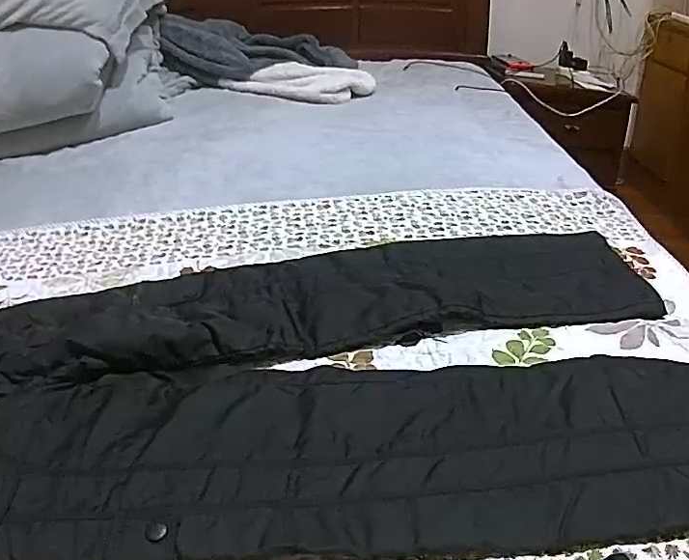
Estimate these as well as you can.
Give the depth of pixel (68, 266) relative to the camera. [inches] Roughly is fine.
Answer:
33in
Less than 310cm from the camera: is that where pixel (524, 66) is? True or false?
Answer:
true
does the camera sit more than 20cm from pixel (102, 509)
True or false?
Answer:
true
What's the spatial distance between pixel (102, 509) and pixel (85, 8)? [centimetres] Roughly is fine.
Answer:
124cm
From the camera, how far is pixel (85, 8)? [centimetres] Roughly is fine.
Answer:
122cm
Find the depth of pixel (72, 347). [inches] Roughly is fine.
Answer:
23in
